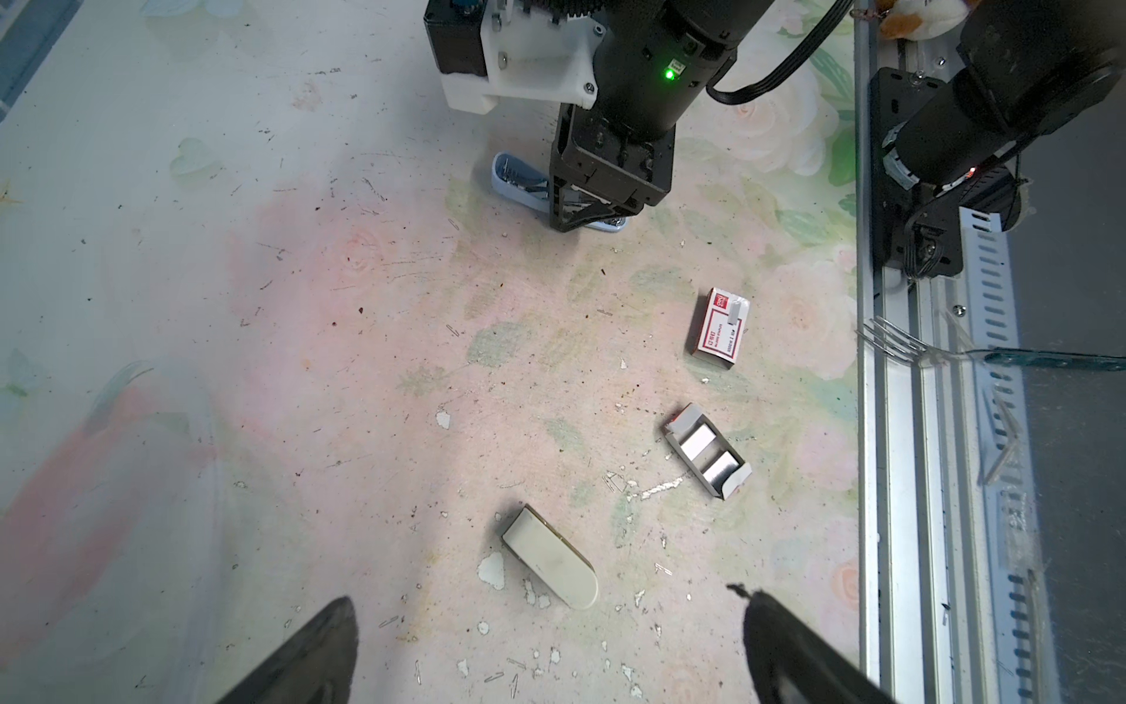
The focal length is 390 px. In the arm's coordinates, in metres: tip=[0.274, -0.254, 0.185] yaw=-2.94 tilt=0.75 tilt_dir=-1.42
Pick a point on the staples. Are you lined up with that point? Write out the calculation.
Staples: pixel (707, 449)
Where the gripper would land, going straight down: (531, 550)
Gap right in the picture ≈ 0.127 m
Gap up in the picture ≈ 0.060 m
Picture right, in the arm's axes = (cos(yaw), sin(yaw)) = (cos(-2.94), sin(-2.94)) = (-0.980, -0.200)
Picture up, in the arm's axes = (-sin(yaw), cos(yaw)) = (0.200, -0.980)
Move = gap right × picture right + gap up × picture up = 0.127 × (-0.980, -0.200) + 0.060 × (0.200, -0.980) = (-0.112, -0.084) m
New position = tip + move = (0.274, -0.254) + (-0.112, -0.084) = (0.162, -0.338) m
Length of the move = √((-0.112)² + (-0.084)²) = 0.140 m
Lined up (within 0.02 m)? 0.140 ≥ 0.02, so no
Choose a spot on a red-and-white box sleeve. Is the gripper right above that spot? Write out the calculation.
Red-and-white box sleeve: pixel (719, 329)
Where the gripper would land, going straight down: (531, 550)
Gap right in the picture ≈ 0.140 m
Gap up in the picture ≈ 0.142 m
Picture right, in the arm's axes = (cos(yaw), sin(yaw)) = (cos(-2.94), sin(-2.94)) = (-0.980, -0.200)
Picture up, in the arm's axes = (-sin(yaw), cos(yaw)) = (0.200, -0.980)
Move = gap right × picture right + gap up × picture up = 0.140 × (-0.980, -0.200) + 0.142 × (0.200, -0.980) = (-0.109, -0.167) m
New position = tip + move = (0.274, -0.254) + (-0.109, -0.167) = (0.165, -0.421) m
Length of the move = √((-0.109)² + (-0.167)²) = 0.199 m
Lined up (within 0.02 m)? 0.199 ≥ 0.02, so no
